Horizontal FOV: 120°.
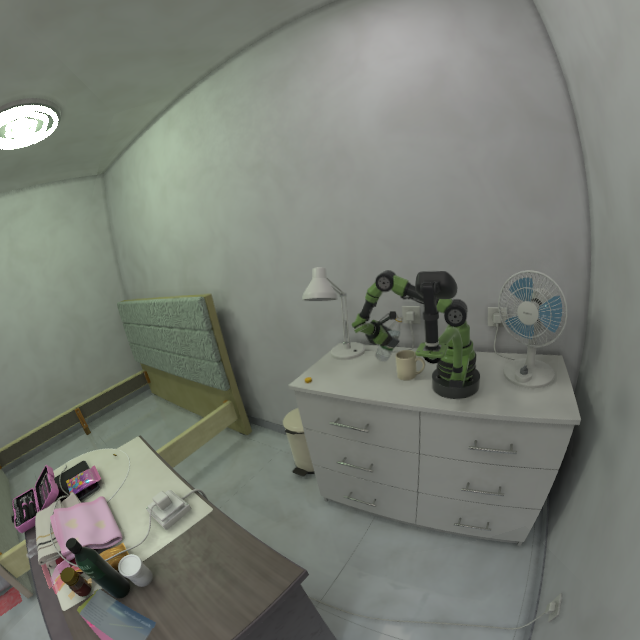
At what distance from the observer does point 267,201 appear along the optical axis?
1.545 m

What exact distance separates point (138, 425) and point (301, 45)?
3231mm

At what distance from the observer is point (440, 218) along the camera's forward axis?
1.127 meters

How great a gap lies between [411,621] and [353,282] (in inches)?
61.11

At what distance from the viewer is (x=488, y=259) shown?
1.077m

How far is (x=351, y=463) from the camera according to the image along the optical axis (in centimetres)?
123.6

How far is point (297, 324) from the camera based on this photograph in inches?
68.01

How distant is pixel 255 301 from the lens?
184.8 cm

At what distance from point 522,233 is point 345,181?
0.795m

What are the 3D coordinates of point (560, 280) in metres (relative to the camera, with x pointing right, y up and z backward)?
(0.946, 0.155, -0.932)

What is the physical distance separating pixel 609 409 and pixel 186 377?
2.588 metres

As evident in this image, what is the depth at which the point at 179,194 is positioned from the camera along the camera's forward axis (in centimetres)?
192.0

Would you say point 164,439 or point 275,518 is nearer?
point 275,518

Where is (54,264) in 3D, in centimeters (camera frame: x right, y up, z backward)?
(-269.2, 56.3, -222.9)

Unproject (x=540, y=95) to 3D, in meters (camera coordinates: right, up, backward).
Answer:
(0.833, 0.848, -0.710)

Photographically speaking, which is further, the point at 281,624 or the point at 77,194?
the point at 77,194

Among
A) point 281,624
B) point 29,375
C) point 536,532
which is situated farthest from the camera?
point 29,375

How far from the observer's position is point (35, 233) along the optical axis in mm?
2004

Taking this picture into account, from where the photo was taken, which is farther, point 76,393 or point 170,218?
point 76,393

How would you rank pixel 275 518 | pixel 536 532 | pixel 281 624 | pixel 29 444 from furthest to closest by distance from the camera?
pixel 29 444, pixel 275 518, pixel 536 532, pixel 281 624

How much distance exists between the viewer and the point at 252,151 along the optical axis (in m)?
1.480

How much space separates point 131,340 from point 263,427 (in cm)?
171.9

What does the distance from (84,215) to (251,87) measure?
2.429 metres
